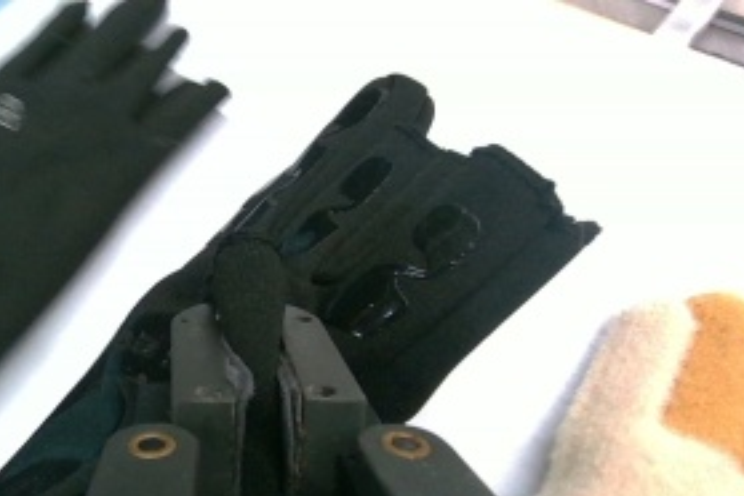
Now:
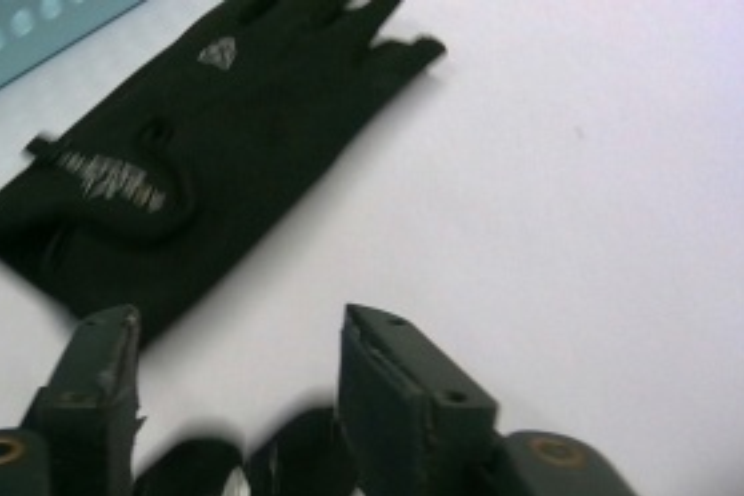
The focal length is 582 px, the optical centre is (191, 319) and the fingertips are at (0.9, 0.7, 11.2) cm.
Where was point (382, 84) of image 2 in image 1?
[162, 139]
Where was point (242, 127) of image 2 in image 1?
[22, 199]
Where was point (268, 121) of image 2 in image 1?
[47, 189]
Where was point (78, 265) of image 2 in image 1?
out of view
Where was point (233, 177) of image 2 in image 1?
[8, 256]
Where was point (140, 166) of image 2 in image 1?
out of view
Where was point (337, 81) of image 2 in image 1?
[117, 139]
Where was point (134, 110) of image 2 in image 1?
out of view
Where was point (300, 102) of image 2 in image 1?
[80, 165]
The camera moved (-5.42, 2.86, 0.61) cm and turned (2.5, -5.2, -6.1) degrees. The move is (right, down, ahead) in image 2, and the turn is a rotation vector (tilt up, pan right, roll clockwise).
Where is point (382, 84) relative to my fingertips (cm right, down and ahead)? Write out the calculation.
In image 1: (162, 139)
Lens distortion: small
Corrected for the turn = (162, 139) rotated by (-2.5, 5.2, 6.1) degrees = (233, 167)
Disparity in x = 233 - 382 = -149 px
Pixels from centre = 233 - 191 = 42 px
Depth = (focal length * move right - pixels from centre * move ahead) / disparity = (582 * (-5.42) - 42 * 0.61) / (-149) = (-3154.44 - 25.62) / (-149) = -3180.06 / (-149) = 21.3 cm
Right of the camera = (x - centre x) * depth / focal length = (382 - 191) * 21.3 / 582 = 7.0 cm
Down from the camera = (y - centre y) * depth / focal length = (84 - 319) * 21.3 / 582 = -8.6 cm
Offset = (right, down, depth) - fingertips = (7.0, -8.6, 21.3) - (0.9, 0.7, 11.2) = (6.1, -9.3, 10.1) cm
If I closed now, would that point be between the fingertips? no
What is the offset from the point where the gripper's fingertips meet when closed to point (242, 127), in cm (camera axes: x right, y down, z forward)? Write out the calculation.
In image 1: (22, 199)
Lens distortion: small
Corrected for the turn = (22, 199) rotated by (-2.5, 5.2, 6.1) degrees = (91, 213)
Disparity in x = 91 - 242 = -151 px
Pixels from centre = 91 - 191 = -100 px
Depth = (focal length * move right - pixels from centre * move ahead) / disparity = (582 * (-5.42) - (-100) * 0.61) / (-151) = (-3154.44 - (-61)) / (-151) = -3093.44 / (-151) = 20.5 cm
Right of the camera = (x - centre x) * depth / focal length = (242 - 191) * 20.5 / 582 = 1.8 cm
Down from the camera = (y - centre y) * depth / focal length = (127 - 319) * 20.5 / 582 = -6.8 cm
Offset = (right, down, depth) - fingertips = (1.8, -6.8, 20.5) - (0.9, 0.7, 11.2) = (0.9, -7.5, 9.3) cm
If I closed now, would that point be between the fingertips? no
